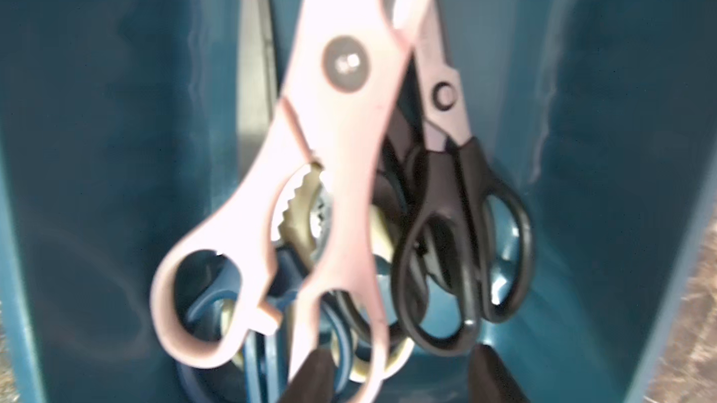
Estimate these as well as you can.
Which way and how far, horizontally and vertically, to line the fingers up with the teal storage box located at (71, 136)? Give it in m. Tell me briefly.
The offset is 0.08 m to the left and 0.06 m up.

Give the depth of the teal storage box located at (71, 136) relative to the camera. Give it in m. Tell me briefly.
Its depth is about 0.08 m.

